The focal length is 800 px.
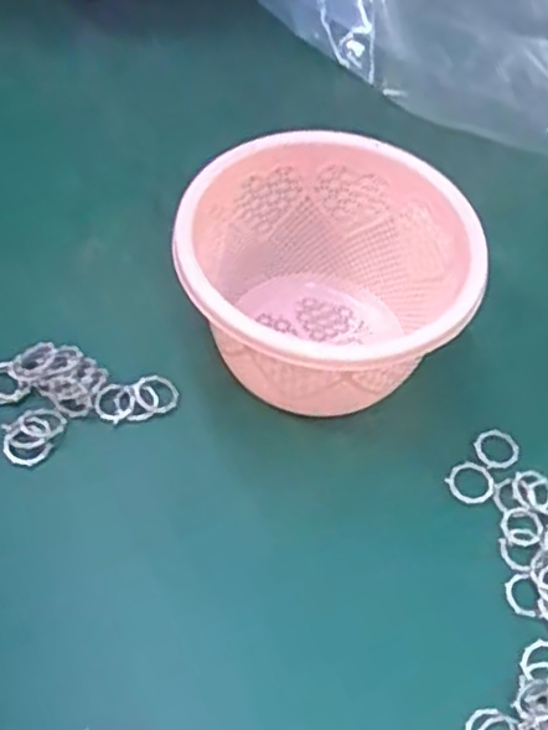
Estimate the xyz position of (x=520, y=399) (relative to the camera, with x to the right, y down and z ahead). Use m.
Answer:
(0.142, 0.024, 0.462)

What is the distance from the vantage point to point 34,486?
412 millimetres

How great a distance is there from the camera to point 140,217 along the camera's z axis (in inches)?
20.74

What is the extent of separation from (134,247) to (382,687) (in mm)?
302

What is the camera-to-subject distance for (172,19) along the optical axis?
64.3 centimetres

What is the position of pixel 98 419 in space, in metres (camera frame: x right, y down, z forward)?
(-0.093, 0.033, 0.429)

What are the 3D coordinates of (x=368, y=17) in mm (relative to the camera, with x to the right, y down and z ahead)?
(65, -224, 595)

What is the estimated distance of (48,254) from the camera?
51.2 centimetres

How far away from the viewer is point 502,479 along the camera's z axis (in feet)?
1.390

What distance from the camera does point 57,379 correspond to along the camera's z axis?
0.430 metres

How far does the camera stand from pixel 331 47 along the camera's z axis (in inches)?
24.06

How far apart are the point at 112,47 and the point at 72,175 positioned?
12.3cm

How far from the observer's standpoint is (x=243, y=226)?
18.16 inches

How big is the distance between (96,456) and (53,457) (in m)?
0.021

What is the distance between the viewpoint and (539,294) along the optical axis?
52.1 centimetres
